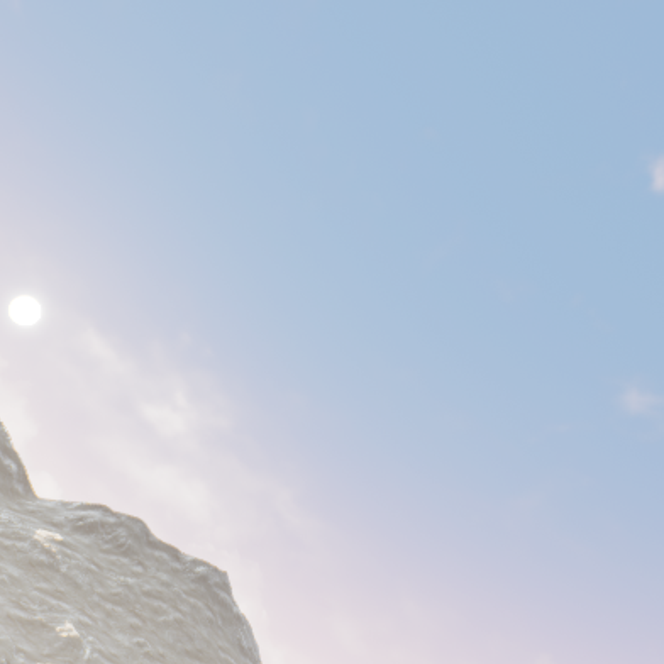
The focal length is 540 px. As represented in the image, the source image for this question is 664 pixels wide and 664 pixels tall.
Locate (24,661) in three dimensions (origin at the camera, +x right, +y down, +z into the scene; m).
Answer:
(-30.04, 32.21, 46.41)

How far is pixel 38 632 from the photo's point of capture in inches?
2142

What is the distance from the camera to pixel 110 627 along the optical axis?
2788 inches

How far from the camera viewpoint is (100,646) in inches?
2438

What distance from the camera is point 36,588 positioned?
213 feet

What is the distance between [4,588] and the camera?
5868 centimetres

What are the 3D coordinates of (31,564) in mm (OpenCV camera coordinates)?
(-43755, 33967, 70383)

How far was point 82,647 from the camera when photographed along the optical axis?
57.1 m

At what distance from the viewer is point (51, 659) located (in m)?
51.3

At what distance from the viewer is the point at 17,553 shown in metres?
70.6

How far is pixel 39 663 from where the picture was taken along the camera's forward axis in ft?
160
